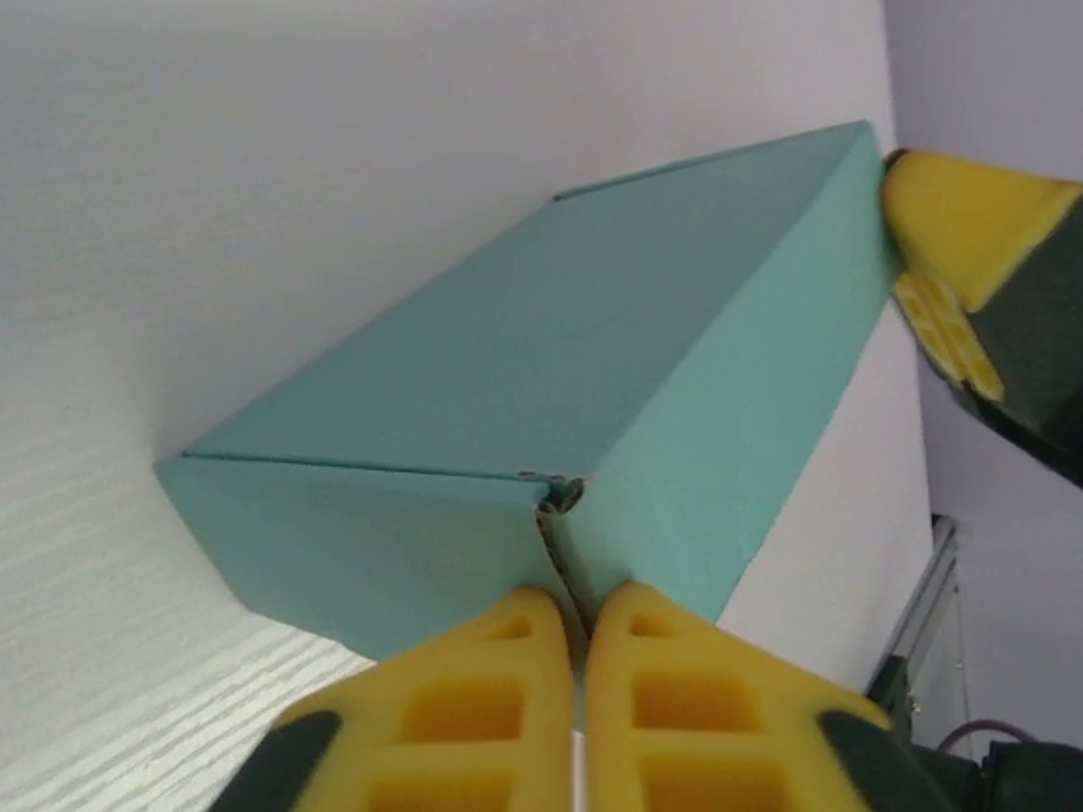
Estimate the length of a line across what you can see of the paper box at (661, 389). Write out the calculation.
True size ≈ 14.9 cm
Opposite edges: (306, 628), (885, 240)
Size in the image = √((885 − 306)² + (628 − 240)²) = 697 px
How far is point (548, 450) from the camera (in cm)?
9.3
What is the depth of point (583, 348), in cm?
11.9
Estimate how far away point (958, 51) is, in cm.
55.7
